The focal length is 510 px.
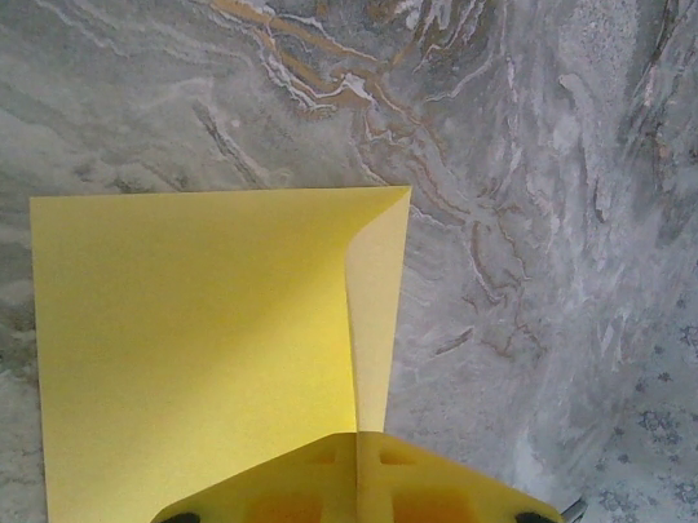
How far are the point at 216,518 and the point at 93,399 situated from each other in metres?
0.04

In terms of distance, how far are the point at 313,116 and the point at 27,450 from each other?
0.277 feet

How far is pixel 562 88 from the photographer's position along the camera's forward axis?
7.24 inches

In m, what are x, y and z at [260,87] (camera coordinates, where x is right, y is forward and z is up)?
(-0.017, 0.097, 0.033)

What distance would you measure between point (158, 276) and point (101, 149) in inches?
0.99

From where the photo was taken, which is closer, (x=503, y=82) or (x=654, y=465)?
(x=503, y=82)

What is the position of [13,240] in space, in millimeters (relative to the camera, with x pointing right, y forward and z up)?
(-51, 77, 3)

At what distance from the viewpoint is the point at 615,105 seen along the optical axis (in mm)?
224

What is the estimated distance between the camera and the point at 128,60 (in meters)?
0.08

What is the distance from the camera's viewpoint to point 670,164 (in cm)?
32.6

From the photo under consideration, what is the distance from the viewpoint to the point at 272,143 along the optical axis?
0.341 feet

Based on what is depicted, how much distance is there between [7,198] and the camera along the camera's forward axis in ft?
0.24

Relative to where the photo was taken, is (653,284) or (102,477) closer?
(102,477)

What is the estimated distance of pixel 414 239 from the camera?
0.498ft

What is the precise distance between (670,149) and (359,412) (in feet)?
0.90

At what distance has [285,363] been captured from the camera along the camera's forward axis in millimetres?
125

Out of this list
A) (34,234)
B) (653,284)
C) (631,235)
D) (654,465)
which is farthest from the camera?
(654,465)

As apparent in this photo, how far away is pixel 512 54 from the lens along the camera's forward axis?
153mm

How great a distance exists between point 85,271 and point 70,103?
27mm

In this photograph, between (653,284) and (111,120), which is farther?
(653,284)

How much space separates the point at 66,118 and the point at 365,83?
64 millimetres

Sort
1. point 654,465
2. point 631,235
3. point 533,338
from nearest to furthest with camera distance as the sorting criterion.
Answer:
point 533,338, point 631,235, point 654,465

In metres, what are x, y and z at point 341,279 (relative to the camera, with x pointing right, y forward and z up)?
(-0.002, 0.130, -0.005)
